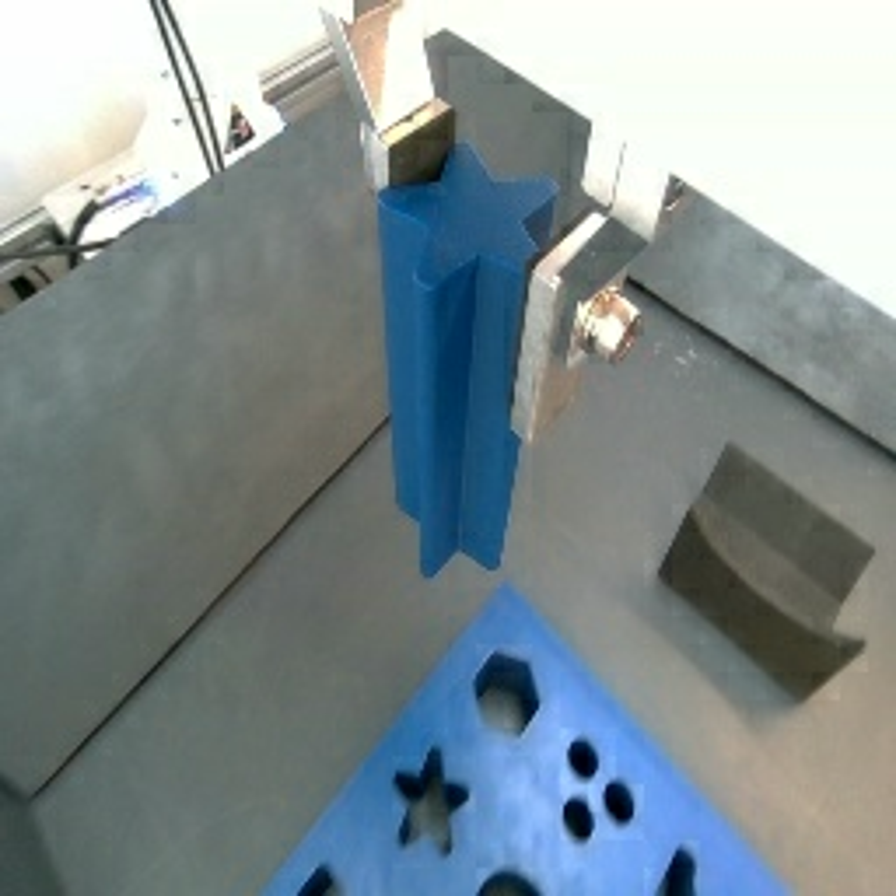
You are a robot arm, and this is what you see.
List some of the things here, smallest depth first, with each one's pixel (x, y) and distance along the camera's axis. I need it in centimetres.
- blue board with holes: [512, 771]; 33.4 cm
- dark gray curved block: [754, 554]; 45.1 cm

